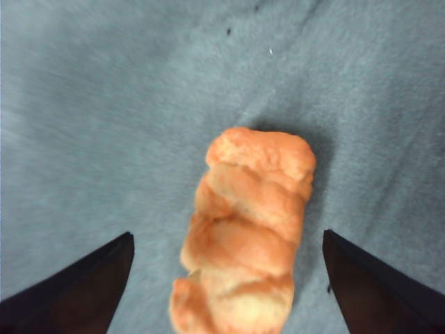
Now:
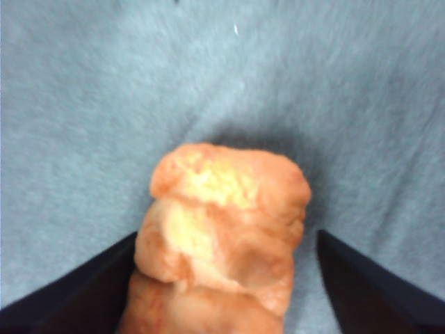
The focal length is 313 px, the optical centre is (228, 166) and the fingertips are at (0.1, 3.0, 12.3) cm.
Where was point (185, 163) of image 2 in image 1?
[229, 139]
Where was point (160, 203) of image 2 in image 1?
[213, 169]
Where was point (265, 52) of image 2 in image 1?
[291, 66]
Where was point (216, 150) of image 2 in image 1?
[250, 131]
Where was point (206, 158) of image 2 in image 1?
[243, 136]
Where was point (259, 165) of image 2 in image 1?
[278, 140]
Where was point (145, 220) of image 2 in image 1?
[202, 181]
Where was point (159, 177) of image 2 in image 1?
[212, 151]
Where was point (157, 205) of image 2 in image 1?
[210, 171]
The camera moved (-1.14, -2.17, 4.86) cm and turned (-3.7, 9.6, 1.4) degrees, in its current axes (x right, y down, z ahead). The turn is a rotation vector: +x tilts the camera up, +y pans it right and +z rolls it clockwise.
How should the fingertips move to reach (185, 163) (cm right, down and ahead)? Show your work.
In image 1: (229, 139)
Lens distortion: small
Without the rotation = (229, 139) rotated by (3.7, -9.6, -1.4) degrees = (175, 119)
Shift in y = 119 − 163 = -44 px
Pixels from centre = 119 − 166 = -47 px
Depth = (focal length × move down − pixels from centre × move ahead) ÷ shift = (313 × (-2.17) − (-47) × 4.86) ÷ (-44) = (-679.21 − (-228.42)) ÷ (-44) = -450.79 ÷ (-44) = 10.2 cm
Right of the camera = (x − centre x) × depth ÷ focal length = (185 − 228) × 10.2 ÷ 313 = -1.4 cm
Down from the camera = (y − centre y) × depth ÷ focal length = (163 − 166) × 10.2 ÷ 313 = -0.1 cm
From the fingertips = (right, down, depth) − fingertips = (-1.4, -0.1, 10.2) − (0.1, 3.0, 12.3) = (-1.5, -3.1, -2.1) cm
Between the fingers? no
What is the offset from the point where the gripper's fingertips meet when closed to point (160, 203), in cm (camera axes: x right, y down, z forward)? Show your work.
In image 1: (213, 169)
Lens distortion: small
Without the rotation = (213, 169) rotated by (3.7, -9.6, -1.4) degrees = (159, 150)
Shift in y = 150 − 203 = -53 px
Pixels from centre = 150 − 166 = -16 px
Depth = (focal length × move down − pixels from centre × move ahead) ÷ shift = (313 × (-2.17) − (-16) × 4.86) ÷ (-53) = (-679.21 − (-77.76)) ÷ (-53) = -601.45 ÷ (-53) = 11.3 cm
Right of the camera = (x − centre x) × depth ÷ focal length = (160 − 228) × 11.3 ÷ 313 = -2.5 cm
Down from the camera = (y − centre y) × depth ÷ focal length = (203 − 166) × 11.3 ÷ 313 = 1.3 cm
From the fingertips = (right, down, depth) − fingertips = (-2.5, 1.3, 11.3) − (0.1, 3.0, 12.3) = (-2.6, -1.7, -1.0) cm
Between the fingers? no
